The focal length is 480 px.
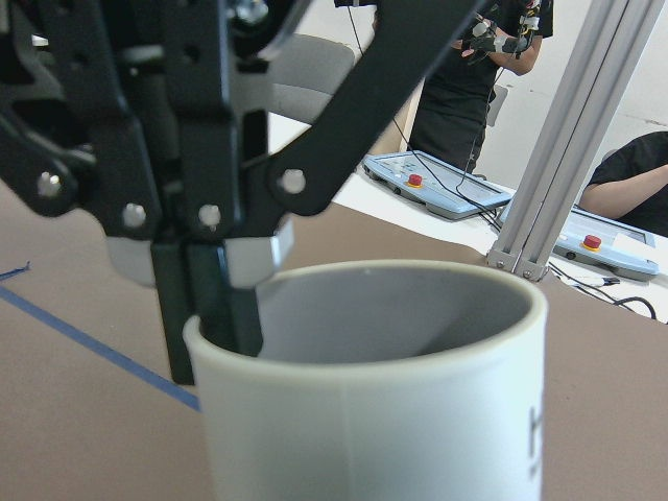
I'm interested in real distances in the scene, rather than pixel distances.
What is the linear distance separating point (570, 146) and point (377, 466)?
0.514m

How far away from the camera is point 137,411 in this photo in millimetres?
324

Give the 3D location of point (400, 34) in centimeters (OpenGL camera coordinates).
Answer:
(1.2, 4.0, -8.9)

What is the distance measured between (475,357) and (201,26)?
0.077m

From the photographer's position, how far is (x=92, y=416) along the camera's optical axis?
0.314m

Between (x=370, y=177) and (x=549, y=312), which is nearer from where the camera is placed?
(x=549, y=312)

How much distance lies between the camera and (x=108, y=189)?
108mm

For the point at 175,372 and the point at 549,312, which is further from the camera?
the point at 549,312

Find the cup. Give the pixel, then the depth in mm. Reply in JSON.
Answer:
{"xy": [386, 387], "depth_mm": 78}

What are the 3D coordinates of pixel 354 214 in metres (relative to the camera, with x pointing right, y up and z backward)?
(0.026, 0.048, -0.673)

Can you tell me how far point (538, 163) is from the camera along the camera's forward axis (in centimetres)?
53.1

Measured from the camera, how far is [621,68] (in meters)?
0.467

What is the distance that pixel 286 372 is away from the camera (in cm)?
8.2

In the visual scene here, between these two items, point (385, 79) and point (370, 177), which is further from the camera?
point (370, 177)

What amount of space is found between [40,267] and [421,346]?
42.0cm

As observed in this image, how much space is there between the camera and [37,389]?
32.5cm

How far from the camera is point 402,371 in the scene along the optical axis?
0.258 ft

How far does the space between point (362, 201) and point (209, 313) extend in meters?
0.879
